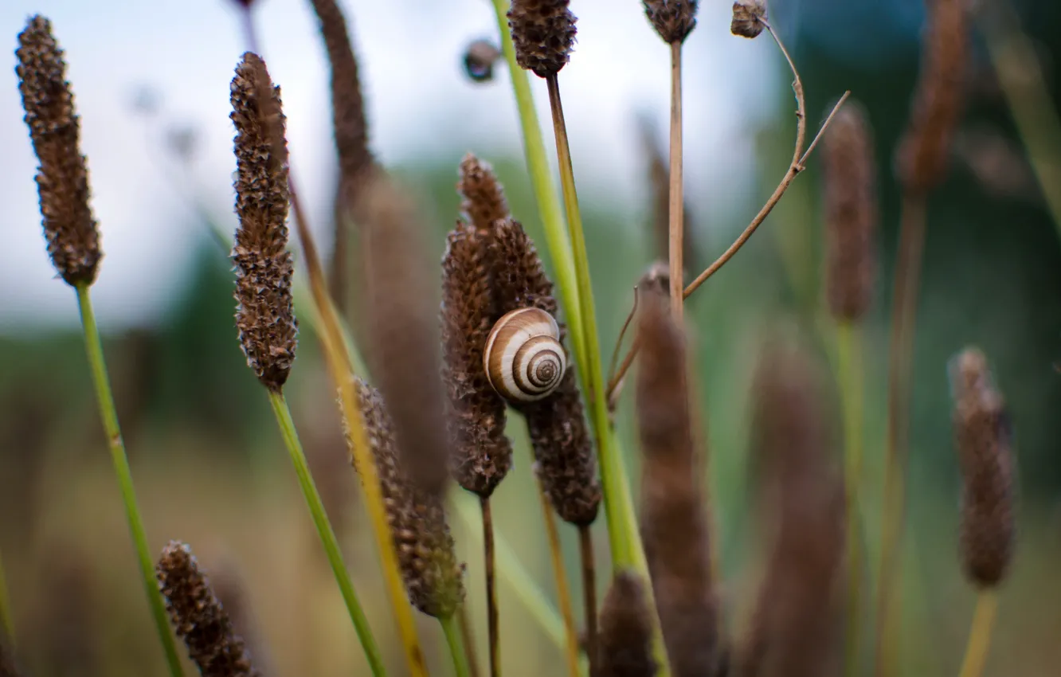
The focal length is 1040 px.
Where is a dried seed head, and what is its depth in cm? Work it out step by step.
Pixel: (264, 227)
Edges: (254, 55), (272, 389)
Apparent size = √((272 − 254)² + (389 − 55)²) = 334 px
Actual size ≈ 5.7 cm
Distance = focal length × actual size / apparent size = 1040 × 5.7 / 334 = 17.7 cm
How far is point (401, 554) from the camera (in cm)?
17.2
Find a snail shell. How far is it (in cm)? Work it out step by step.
Pixel: (526, 355)
Edges: (521, 401), (529, 308)
Apparent size = √((529 − 521)² + (401 − 308)²) = 93 px
Actual size ≈ 1.6 cm
Distance = focal length × actual size / apparent size = 1040 × 1.6 / 93 = 17.9 cm
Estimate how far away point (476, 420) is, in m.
0.175
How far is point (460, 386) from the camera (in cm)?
17.3
